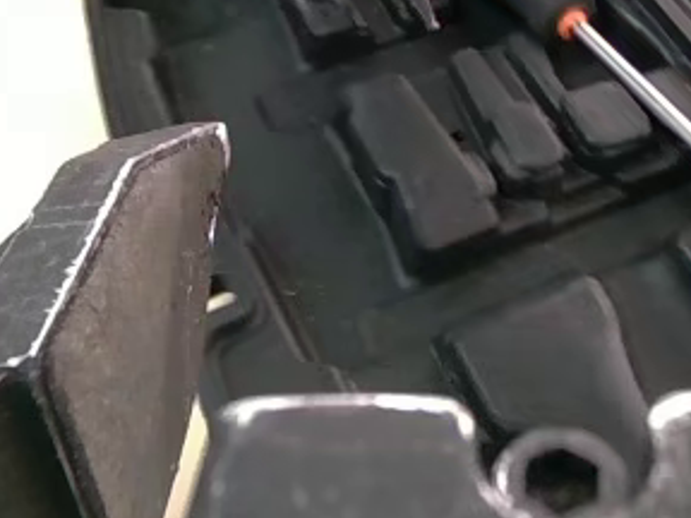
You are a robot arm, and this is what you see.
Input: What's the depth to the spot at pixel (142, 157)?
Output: Approximately 8.5 centimeters.
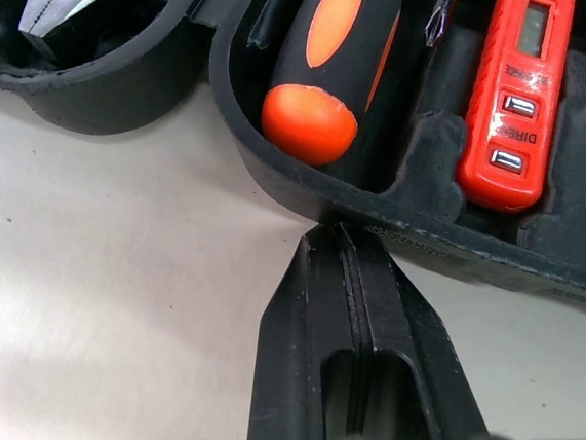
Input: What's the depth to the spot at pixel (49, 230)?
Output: Approximately 10.2 centimeters.
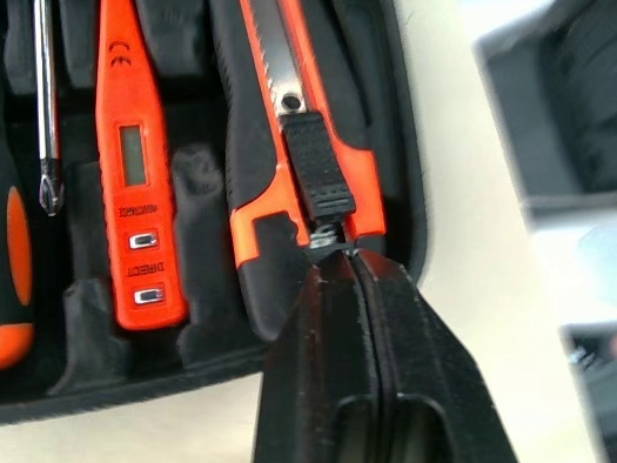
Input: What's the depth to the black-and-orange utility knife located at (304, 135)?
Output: Approximately 12.0 centimeters.
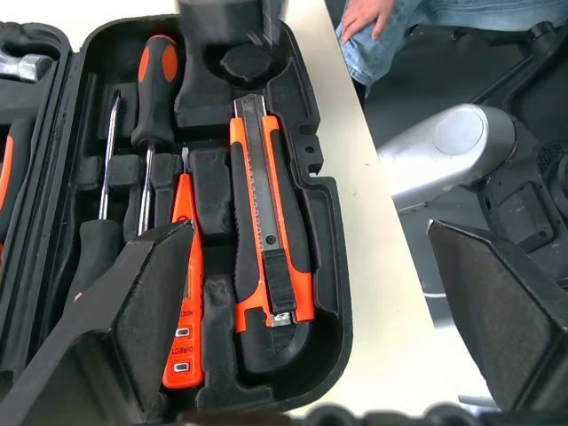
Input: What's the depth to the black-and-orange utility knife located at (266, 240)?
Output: Approximately 16.9 centimeters.
